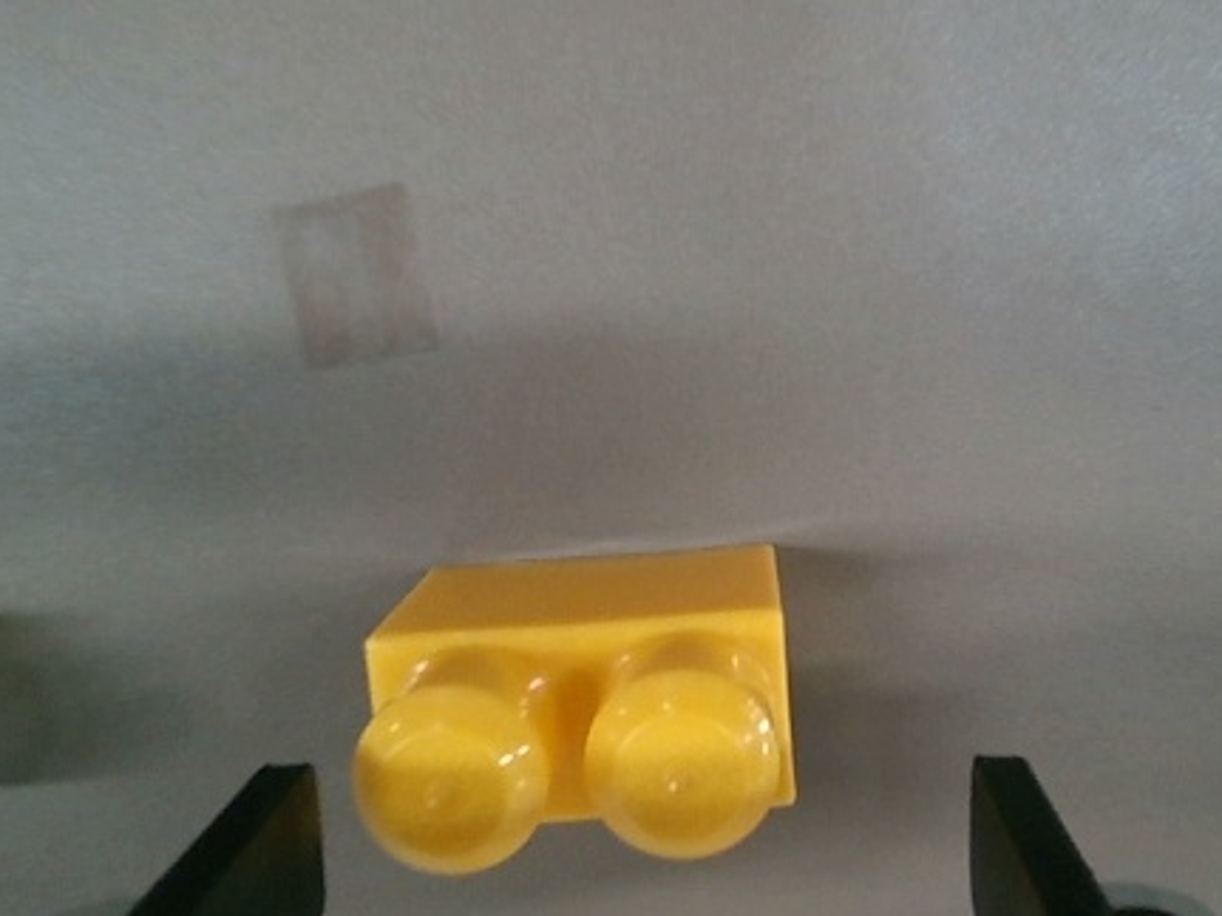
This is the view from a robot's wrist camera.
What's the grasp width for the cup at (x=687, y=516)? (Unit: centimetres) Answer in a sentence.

The camera can't see the cup from here.

